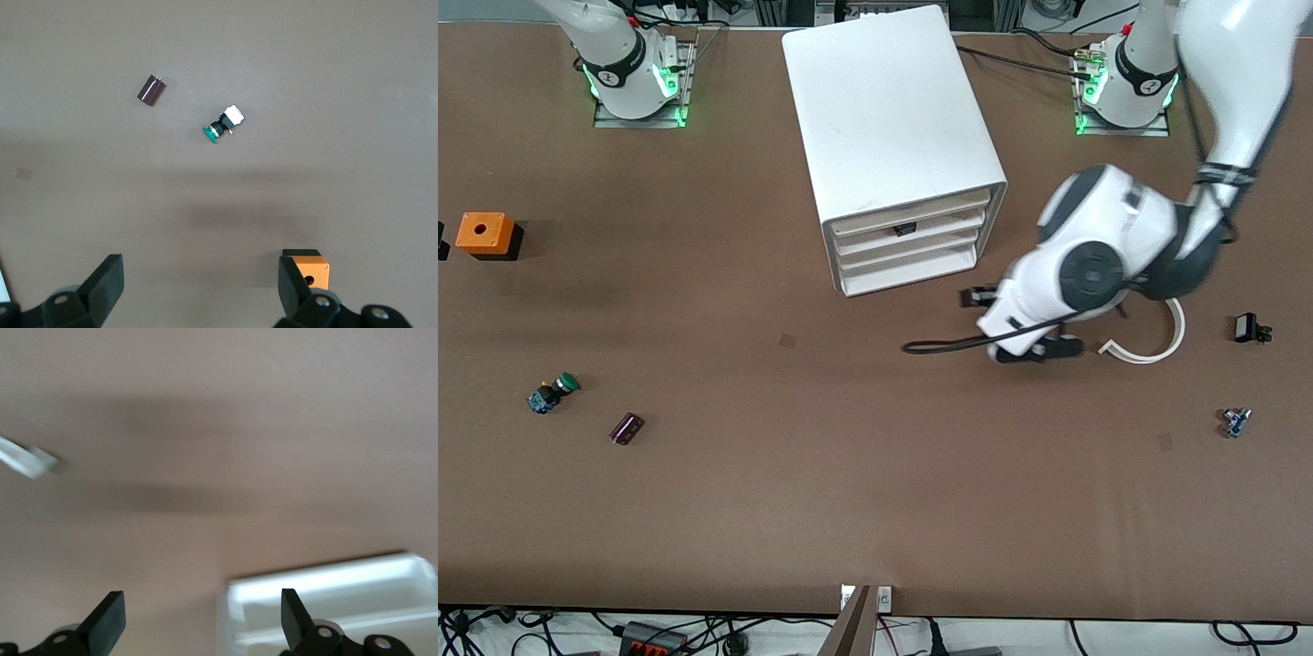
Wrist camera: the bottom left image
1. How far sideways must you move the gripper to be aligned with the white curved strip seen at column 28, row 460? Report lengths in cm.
left: 20.3
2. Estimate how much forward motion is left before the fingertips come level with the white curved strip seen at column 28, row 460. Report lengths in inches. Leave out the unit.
5.3
